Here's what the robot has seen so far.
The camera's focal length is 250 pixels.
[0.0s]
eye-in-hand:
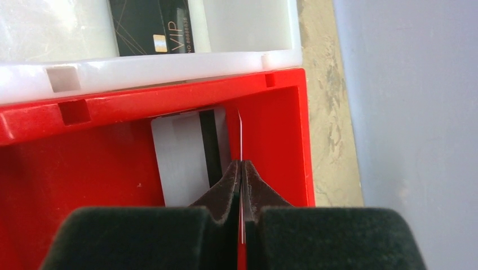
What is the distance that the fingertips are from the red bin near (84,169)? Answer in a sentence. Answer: It's 9.0 cm.
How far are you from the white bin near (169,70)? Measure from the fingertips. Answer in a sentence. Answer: Distance is 7.5 cm.
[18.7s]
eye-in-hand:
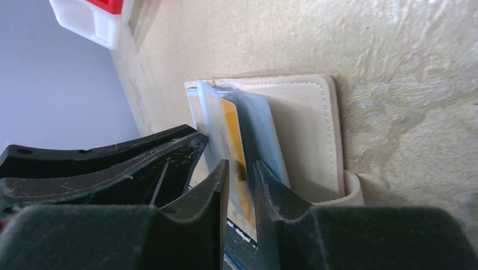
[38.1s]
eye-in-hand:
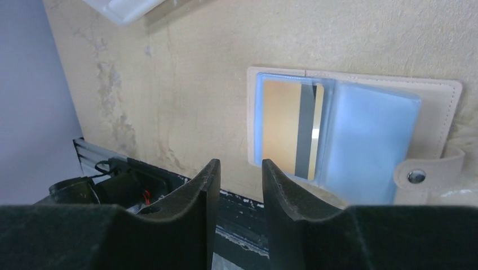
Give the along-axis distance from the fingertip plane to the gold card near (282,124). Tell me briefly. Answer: About 7.4 cm, forward only.
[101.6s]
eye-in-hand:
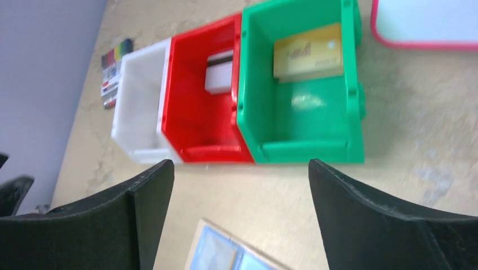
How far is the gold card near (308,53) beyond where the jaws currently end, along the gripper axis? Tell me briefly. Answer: 19.1 cm in the pointing direction.
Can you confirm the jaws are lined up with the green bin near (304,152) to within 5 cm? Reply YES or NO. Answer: NO
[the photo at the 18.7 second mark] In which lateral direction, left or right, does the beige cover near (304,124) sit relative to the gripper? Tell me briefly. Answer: Right!
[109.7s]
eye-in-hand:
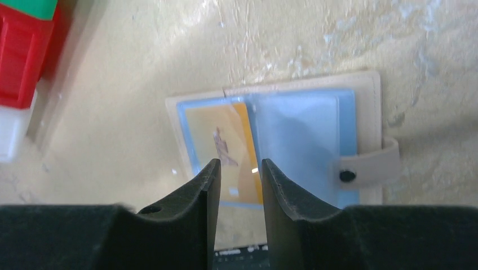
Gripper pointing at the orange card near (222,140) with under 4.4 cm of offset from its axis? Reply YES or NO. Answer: YES
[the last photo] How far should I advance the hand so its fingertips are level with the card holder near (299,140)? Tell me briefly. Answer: Looks like 2.5 cm.
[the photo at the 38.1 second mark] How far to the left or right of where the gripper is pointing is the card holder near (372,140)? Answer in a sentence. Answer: My estimate is 10.0 cm to the right.
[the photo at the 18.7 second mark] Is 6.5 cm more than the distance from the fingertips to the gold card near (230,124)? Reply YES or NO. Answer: YES
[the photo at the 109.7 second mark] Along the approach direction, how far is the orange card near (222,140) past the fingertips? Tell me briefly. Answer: Around 3.8 cm to go.
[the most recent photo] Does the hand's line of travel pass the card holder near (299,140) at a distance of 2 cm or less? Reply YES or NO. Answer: NO
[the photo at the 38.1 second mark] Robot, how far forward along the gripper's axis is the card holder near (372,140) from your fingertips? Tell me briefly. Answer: 3.3 cm from the fingertips.
